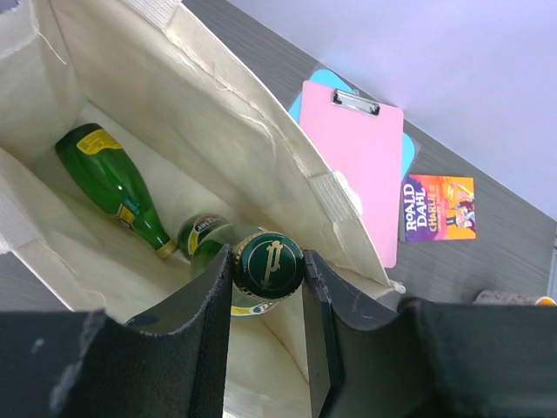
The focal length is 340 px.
- longest side of the bottle located at column 96, row 160: 0.186 metres
